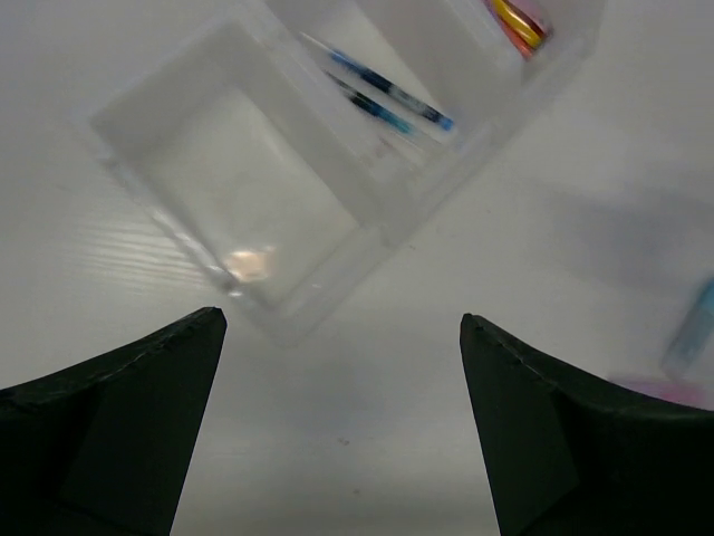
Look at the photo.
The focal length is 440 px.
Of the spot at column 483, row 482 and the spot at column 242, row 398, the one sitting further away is the spot at column 483, row 482.
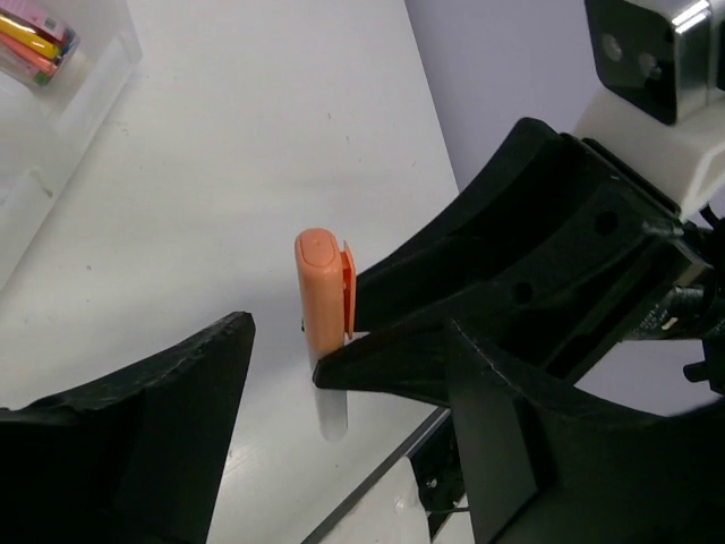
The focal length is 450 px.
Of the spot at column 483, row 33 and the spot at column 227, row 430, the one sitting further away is the spot at column 483, row 33.
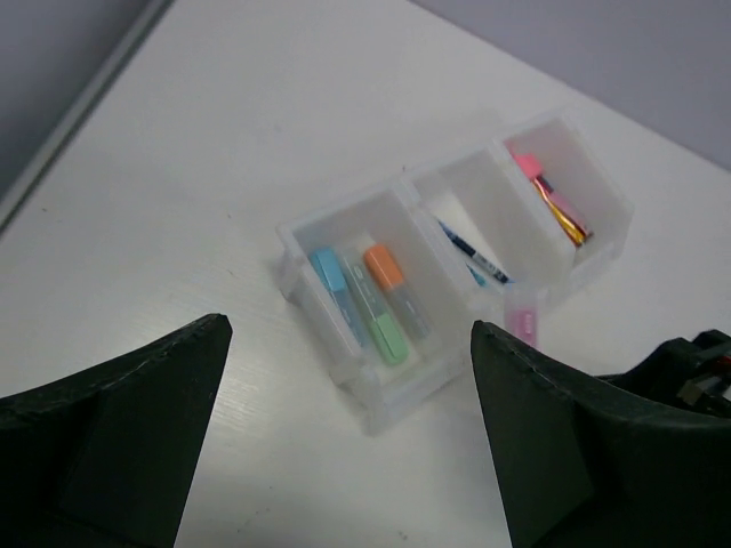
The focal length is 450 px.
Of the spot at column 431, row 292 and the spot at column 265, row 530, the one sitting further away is the spot at column 431, row 292.
